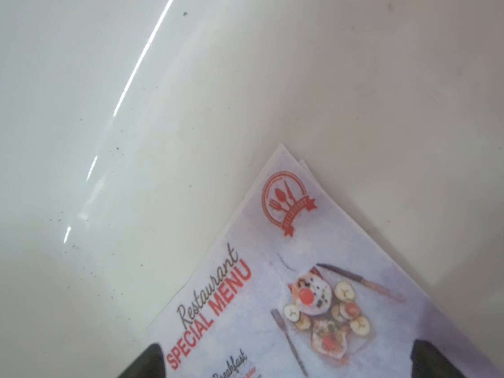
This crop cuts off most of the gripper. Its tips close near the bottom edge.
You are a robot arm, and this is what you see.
Prompt: Distance of the menu at (286,332) from the lens?
A) 2.5 in B) 10.5 in C) 1.2 in D) 5.1 in
Response: D)

Prompt: With a tolerance of 1.6 in, is the gripper pointed at the menu at (286,332)?
A) Yes B) No
Response: A)

